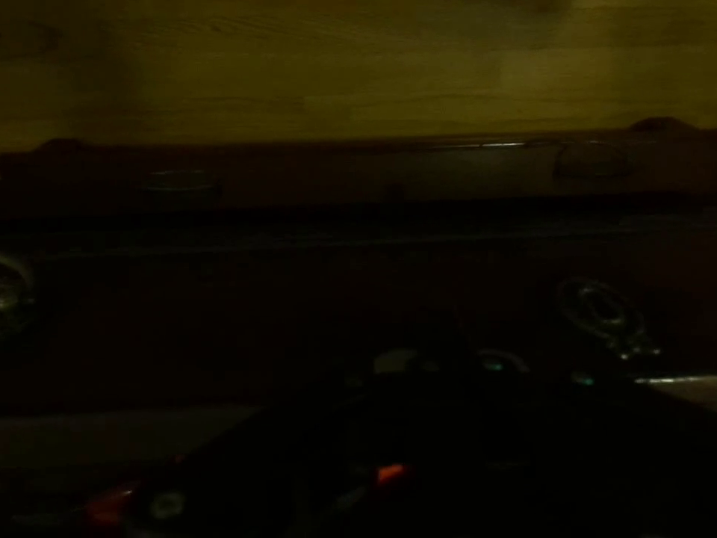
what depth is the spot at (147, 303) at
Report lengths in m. 0.445 m.
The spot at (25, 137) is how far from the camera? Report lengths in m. 0.848 m.
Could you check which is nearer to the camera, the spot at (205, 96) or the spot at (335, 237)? The spot at (335, 237).
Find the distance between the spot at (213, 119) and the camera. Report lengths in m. 0.869 m.
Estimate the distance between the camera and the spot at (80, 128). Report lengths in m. 0.851 m.
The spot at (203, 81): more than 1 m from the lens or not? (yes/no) No.
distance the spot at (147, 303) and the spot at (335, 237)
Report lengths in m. 0.196 m.
